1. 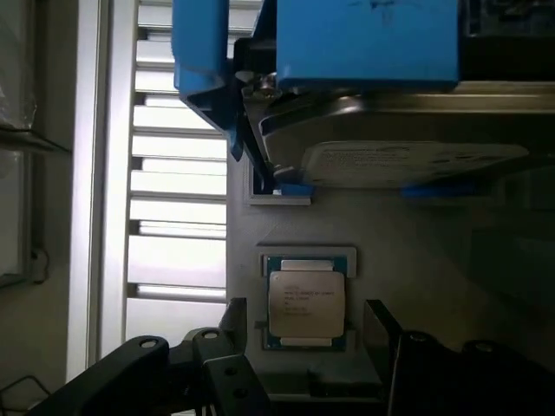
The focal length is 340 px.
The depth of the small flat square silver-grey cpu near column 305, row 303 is 18.9 cm.
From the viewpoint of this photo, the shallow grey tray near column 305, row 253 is 19.2 cm away.
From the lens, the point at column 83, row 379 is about 7.9 cm away.
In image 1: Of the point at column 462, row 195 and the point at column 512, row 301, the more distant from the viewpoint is the point at column 512, row 301.
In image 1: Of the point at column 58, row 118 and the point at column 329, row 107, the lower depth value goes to the point at column 329, row 107.
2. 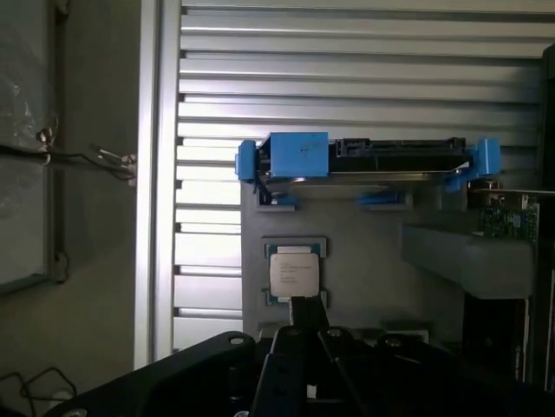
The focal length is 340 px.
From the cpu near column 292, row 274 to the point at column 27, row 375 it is 133.2 cm.
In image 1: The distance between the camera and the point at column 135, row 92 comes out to 21.1 cm.
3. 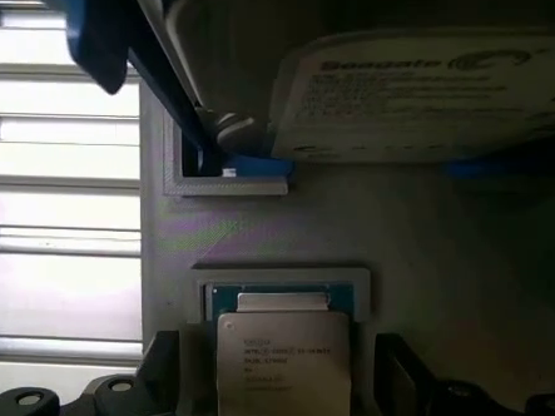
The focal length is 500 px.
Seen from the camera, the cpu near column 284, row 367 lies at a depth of 15.5 cm.
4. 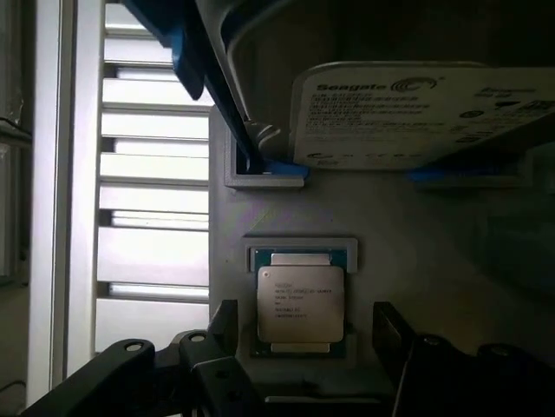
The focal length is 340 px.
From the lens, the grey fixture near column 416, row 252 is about 17.5 cm away.
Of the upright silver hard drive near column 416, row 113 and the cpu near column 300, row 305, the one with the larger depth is the cpu.
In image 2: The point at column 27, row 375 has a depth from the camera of 116.3 cm.
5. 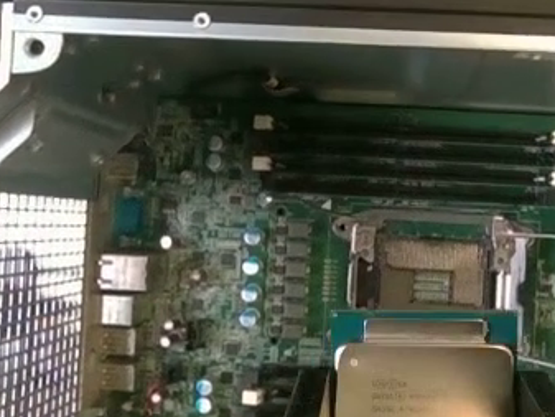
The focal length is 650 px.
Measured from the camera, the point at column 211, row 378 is 34.4 cm away.
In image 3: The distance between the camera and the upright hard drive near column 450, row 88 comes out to 6.7 cm.
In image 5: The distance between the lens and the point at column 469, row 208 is 32.4 cm.
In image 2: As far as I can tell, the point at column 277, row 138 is 15.4 cm from the camera.
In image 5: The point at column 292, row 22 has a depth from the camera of 19.0 cm.
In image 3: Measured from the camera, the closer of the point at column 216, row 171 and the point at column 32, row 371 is the point at column 216, row 171.
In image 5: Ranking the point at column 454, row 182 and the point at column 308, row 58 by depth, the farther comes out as the point at column 454, row 182.
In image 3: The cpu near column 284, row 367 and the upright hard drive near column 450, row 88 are 11.2 cm apart.
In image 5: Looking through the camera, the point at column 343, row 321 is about 15.6 cm away.
